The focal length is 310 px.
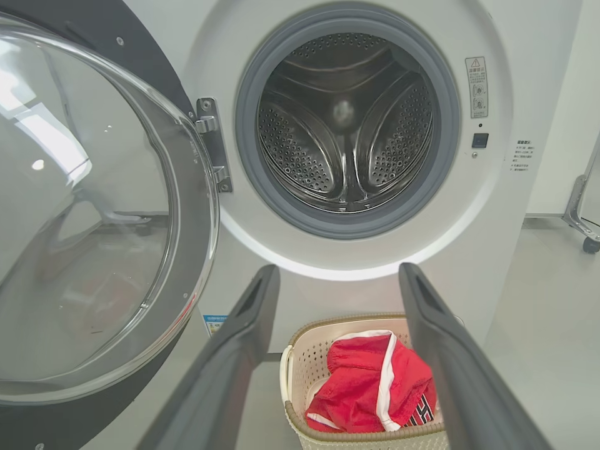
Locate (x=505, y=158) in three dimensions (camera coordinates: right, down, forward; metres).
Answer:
(0.263, -0.085, 0.362)

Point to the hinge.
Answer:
(211, 144)

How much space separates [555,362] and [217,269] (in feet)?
2.38

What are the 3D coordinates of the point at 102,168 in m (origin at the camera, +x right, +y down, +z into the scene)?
(-0.147, -0.043, 0.242)

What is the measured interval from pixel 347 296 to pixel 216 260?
0.21m

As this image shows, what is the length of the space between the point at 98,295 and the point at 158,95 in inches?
6.59

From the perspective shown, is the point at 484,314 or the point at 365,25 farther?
the point at 484,314

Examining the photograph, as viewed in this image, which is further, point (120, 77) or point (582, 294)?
point (582, 294)

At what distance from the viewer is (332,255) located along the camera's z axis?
46.7cm

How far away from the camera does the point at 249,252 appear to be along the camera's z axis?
1.470 feet

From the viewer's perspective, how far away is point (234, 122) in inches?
14.58

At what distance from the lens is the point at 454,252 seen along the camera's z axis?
0.44m

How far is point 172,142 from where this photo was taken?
0.888ft

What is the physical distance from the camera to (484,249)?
0.43 meters

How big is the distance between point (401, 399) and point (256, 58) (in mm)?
470

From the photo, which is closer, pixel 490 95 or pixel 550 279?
pixel 490 95

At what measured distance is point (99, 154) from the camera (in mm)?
238

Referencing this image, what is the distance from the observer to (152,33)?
1.019 ft
